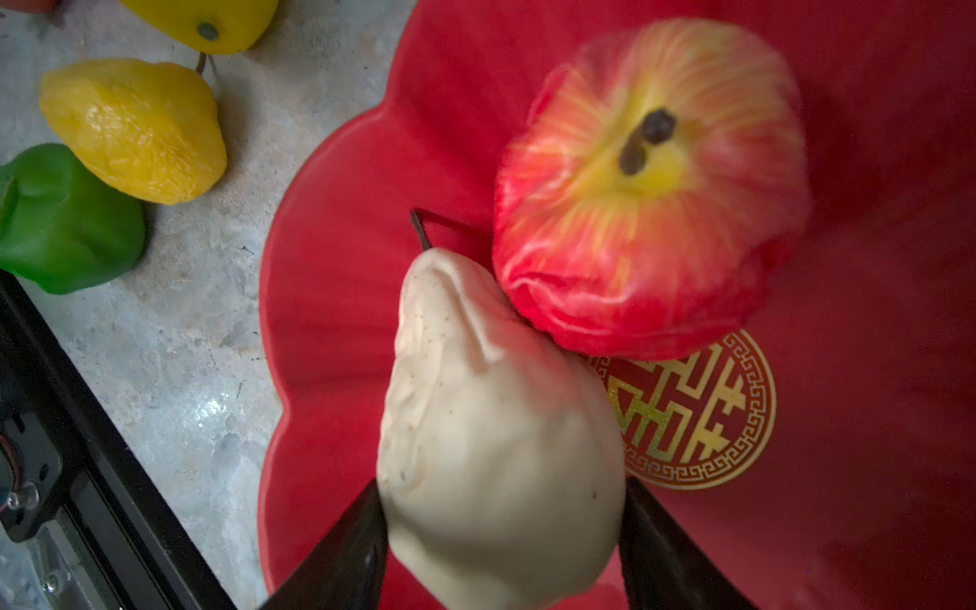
**Question:** For the wrinkled lemon @ [130, 113], the stationary target, which direction must the fruit bowl @ [821, 488] be moved horizontally in the image? Answer in JSON.
**Answer:** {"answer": "left"}

**Question:** Would a person carrying the red apple @ [652, 193] over to the wrinkled lemon @ [130, 113] have to move it toward the right or the left side of the photo? Answer in JSON.
**Answer:** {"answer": "left"}

**Question:** To place the wrinkled lemon @ [130, 113] at the gold roundel @ [696, 407], would a person move it down or up in the picture? Answer in JSON.
**Answer:** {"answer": "down"}

**Question:** right or left: gripper position relative to the gold roundel @ [696, 407] in the photo? Answer in JSON.
**Answer:** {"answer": "left"}

**Question:** Is the gold roundel @ [696, 407] farther from the camera than the red apple @ [652, 193]? Answer farther if so, closer if not. Answer in JSON.
**Answer:** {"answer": "farther"}

**Question:** If the robot picked up the red apple @ [652, 193] and carried it over to the fruit bowl @ [821, 488], would it move up or down in the image? Answer in JSON.
**Answer:** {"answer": "down"}

